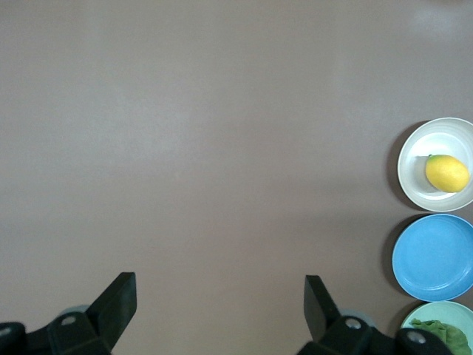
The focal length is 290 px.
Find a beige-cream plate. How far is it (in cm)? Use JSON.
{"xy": [437, 137], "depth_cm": 60.5}
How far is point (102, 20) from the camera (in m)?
0.591
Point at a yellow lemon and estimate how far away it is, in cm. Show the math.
Pixel: (446, 173)
Edge pixels: (447, 155), (447, 192)
Apparent size = 192 − 155 = 37 px
True size ≈ 7.4 cm
Distance from the camera = focal length × true size / apparent size = 290 × 7.4 / 37 = 58.0 cm
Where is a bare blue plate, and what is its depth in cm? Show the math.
Pixel: (435, 257)
Edge pixels: (432, 214), (432, 301)
Apparent size = 301 − 214 = 87 px
True size ≈ 19.1 cm
Distance from the camera = focal length × true size / apparent size = 290 × 19.1 / 87 = 63.7 cm
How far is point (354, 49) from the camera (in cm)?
59.7
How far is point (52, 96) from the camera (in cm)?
60.6
